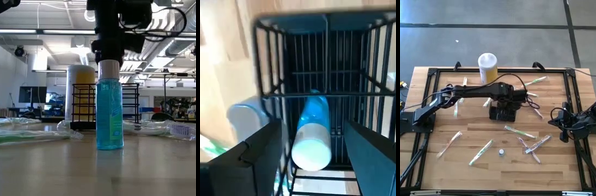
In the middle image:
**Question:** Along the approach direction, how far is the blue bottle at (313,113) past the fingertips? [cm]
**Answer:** 2.2

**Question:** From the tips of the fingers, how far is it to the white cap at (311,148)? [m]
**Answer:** 0.013

